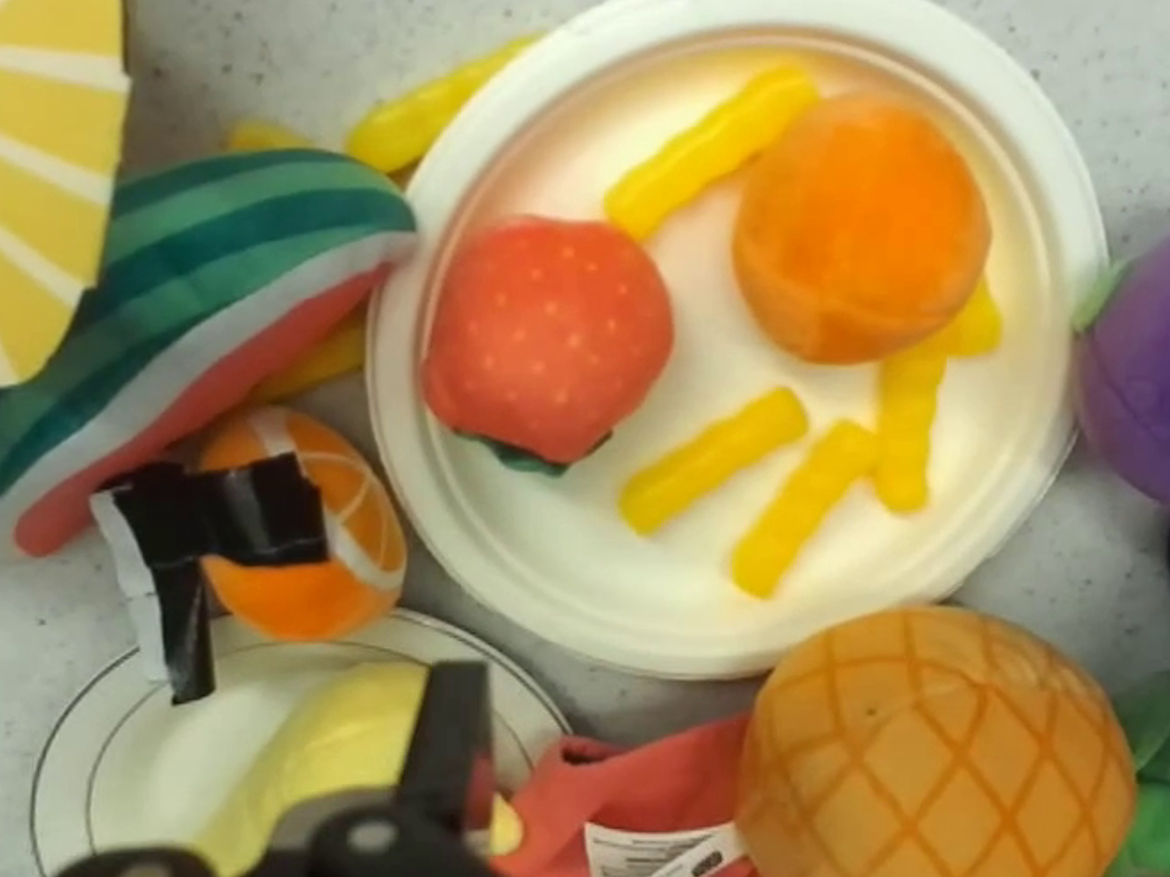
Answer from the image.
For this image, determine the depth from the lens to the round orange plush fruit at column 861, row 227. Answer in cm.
25.9 cm
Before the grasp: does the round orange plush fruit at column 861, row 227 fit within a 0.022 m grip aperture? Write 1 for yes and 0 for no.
0
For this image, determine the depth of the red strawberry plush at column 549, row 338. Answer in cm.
27.2 cm
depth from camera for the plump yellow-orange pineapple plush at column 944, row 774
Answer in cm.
29.7 cm
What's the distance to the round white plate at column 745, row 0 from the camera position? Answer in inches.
10.7 in
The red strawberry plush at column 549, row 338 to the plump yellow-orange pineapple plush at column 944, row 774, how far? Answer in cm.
13.2 cm
